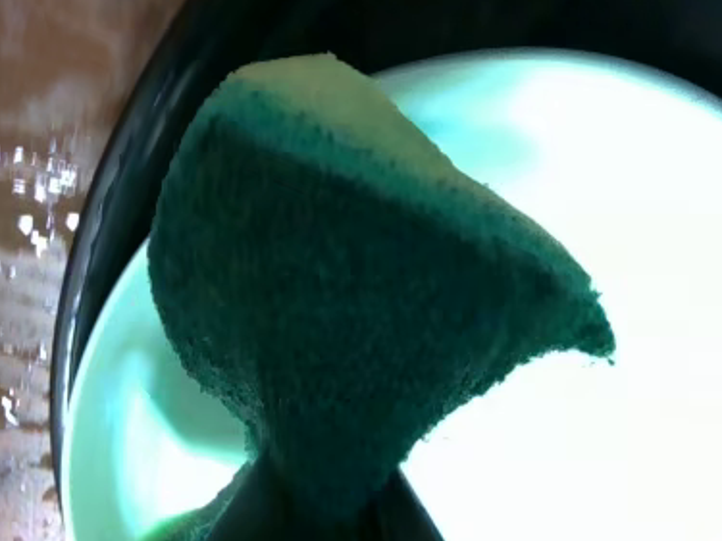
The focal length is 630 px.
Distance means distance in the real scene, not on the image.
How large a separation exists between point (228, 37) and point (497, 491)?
0.141 m

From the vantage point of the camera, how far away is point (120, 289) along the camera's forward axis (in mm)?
137

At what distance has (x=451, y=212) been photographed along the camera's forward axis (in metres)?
0.079

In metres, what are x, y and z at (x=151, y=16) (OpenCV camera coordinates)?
(-0.043, -0.052, 0.125)

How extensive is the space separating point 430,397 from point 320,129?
0.038 m

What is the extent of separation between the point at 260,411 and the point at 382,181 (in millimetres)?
34

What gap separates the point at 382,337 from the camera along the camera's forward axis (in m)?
0.080

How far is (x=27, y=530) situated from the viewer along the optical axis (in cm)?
17.0

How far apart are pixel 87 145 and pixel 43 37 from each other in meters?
0.023

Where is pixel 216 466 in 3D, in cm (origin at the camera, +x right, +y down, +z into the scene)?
(-3.8, 5.1, 16.1)

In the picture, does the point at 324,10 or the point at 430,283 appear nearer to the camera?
the point at 430,283

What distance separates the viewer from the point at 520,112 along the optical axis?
14.5cm

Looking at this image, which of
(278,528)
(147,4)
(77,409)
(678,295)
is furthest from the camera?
(678,295)

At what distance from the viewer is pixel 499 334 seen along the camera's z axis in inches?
3.14

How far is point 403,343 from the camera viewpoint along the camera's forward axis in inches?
3.15

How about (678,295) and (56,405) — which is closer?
(56,405)

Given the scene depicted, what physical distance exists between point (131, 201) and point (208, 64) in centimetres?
3.5

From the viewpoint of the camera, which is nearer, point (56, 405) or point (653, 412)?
point (56, 405)

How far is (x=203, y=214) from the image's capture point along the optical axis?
0.083 meters

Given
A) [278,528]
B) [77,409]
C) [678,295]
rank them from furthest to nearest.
[678,295]
[77,409]
[278,528]

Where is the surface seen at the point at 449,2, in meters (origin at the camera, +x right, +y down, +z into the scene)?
(0.019, -0.058, 0.134)

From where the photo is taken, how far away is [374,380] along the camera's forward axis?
0.264 ft

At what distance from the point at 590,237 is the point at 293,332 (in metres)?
0.107
